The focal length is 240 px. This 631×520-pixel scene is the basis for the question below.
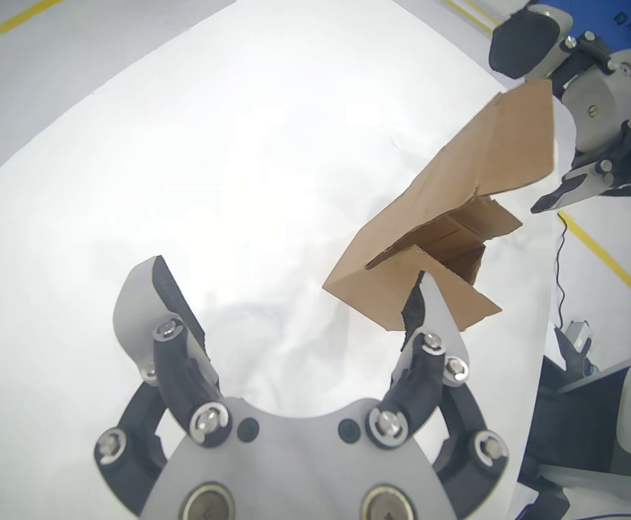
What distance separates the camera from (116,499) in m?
0.145

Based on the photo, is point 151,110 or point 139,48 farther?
point 139,48

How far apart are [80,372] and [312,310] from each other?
0.184 metres

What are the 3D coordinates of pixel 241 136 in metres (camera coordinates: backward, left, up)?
(-0.246, 0.064, 0.135)

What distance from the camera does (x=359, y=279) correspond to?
0.180 metres

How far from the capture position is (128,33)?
3.349 feet

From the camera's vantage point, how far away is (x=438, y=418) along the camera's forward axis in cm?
22.3

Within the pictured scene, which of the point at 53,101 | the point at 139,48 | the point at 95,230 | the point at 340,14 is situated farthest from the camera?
the point at 139,48

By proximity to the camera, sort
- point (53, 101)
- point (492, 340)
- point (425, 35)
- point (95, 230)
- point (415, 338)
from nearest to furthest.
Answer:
point (415, 338)
point (95, 230)
point (492, 340)
point (425, 35)
point (53, 101)

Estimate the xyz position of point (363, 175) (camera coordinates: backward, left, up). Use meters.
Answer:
(-0.277, -0.072, 0.105)

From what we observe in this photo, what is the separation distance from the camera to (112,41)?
3.247ft

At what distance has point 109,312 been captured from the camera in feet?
0.576

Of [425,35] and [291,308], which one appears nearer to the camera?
[291,308]

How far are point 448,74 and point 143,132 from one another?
19.32 inches

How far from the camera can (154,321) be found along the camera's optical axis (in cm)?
7.6

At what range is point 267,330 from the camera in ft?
0.666

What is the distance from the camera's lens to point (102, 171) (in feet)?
0.656

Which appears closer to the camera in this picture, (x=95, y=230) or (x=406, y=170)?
(x=95, y=230)

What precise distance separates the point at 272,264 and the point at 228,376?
101 mm

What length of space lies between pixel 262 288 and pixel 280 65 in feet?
0.932

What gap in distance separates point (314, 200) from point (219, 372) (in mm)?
183

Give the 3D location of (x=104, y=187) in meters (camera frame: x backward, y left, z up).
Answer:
(-0.197, 0.172, 0.067)

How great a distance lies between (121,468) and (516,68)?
329 millimetres
